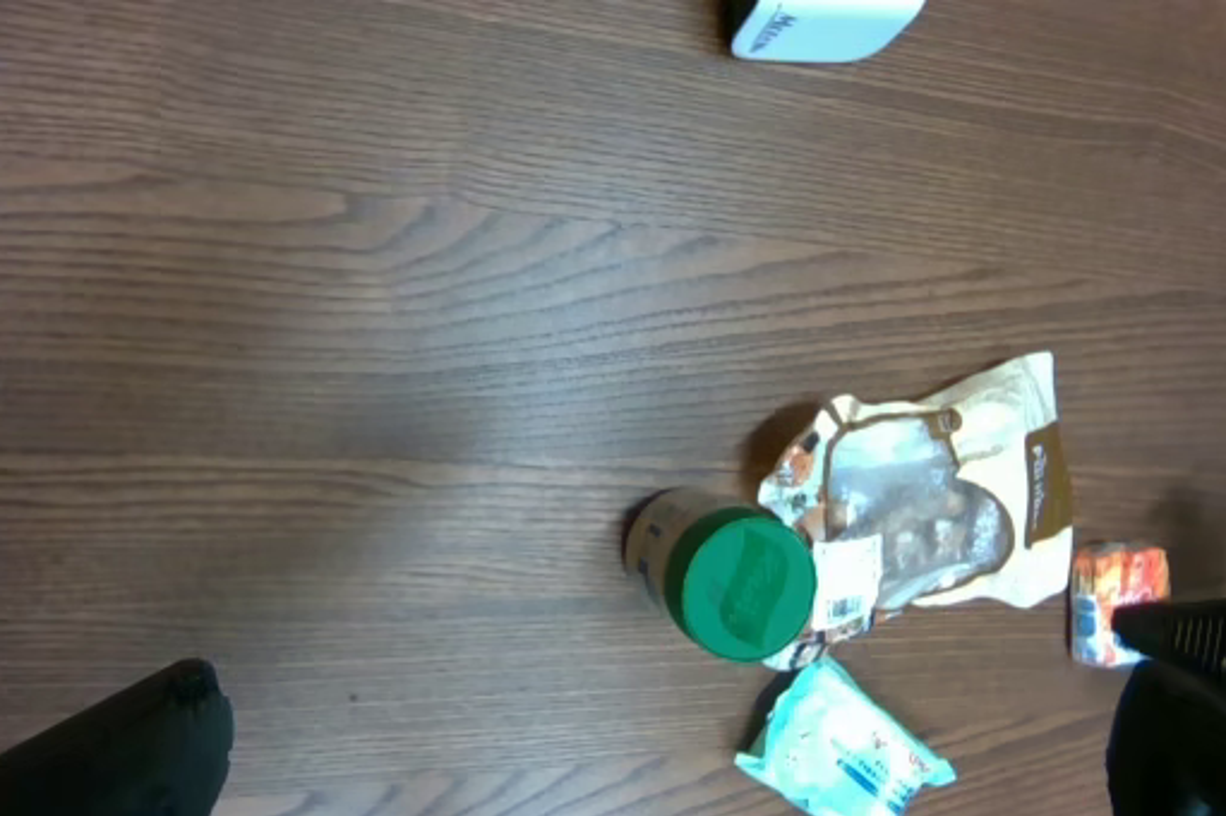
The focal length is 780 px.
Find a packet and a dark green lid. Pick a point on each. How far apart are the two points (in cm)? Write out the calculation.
Packet: at (838, 757), depth ≈ 43.5 cm
Dark green lid: at (742, 584), depth ≈ 33.8 cm
Offset in the image plane ≈ 13.5 cm
Depth offset = 43.5 - 33.8 = 9.7 cm
Distance = √(offset in the image plane² + depth offset²) = √(13.5² + 9.7²) = 16.6 cm
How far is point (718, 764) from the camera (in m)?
0.437
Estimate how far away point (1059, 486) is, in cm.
47.8
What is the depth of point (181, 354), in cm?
34.1
